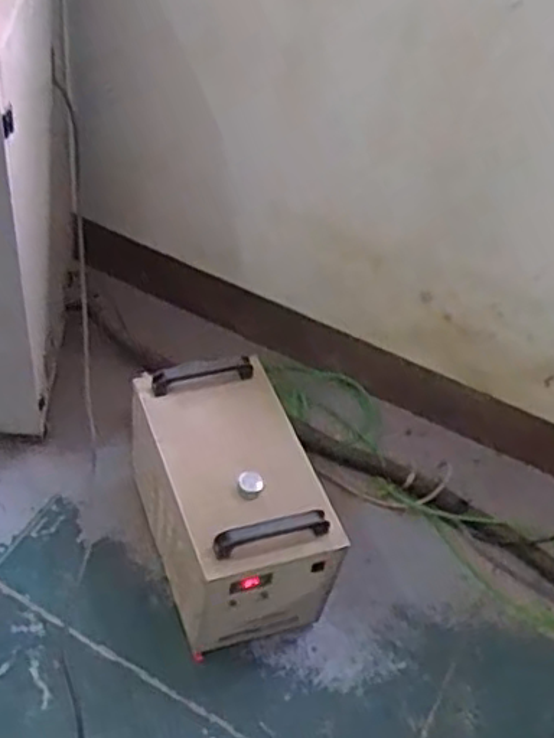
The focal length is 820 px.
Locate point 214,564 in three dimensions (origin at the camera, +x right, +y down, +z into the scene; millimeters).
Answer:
(-109, 338, 1373)

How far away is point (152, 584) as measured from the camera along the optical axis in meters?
1.636

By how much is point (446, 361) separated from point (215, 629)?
83.7cm

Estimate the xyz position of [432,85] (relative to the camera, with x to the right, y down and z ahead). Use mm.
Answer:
(291, -545, 1734)

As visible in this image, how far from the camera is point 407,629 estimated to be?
1.697 m

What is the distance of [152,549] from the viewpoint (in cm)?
168.9

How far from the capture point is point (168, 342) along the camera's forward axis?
7.142 feet

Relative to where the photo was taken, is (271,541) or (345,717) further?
(345,717)

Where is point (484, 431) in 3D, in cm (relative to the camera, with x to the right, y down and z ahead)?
(46.8, 15.4, 196.7)

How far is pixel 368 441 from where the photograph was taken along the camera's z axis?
198.7 centimetres

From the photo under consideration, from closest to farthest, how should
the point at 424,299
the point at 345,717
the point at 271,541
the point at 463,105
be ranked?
the point at 271,541 → the point at 345,717 → the point at 463,105 → the point at 424,299

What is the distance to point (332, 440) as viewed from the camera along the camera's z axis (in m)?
1.984

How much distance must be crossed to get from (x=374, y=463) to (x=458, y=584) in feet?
1.139

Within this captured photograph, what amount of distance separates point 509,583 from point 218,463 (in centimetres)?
71.8

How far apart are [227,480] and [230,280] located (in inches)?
34.06

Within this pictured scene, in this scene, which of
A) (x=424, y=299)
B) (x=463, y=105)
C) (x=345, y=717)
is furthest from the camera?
(x=424, y=299)

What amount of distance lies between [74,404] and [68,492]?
0.245 m

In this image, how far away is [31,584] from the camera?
1.631 m

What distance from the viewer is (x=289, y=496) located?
142.9cm

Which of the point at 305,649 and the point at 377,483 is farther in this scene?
the point at 377,483

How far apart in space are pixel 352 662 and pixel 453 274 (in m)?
0.852

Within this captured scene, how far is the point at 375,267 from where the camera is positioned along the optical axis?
195.6cm

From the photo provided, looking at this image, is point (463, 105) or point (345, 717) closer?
point (345, 717)
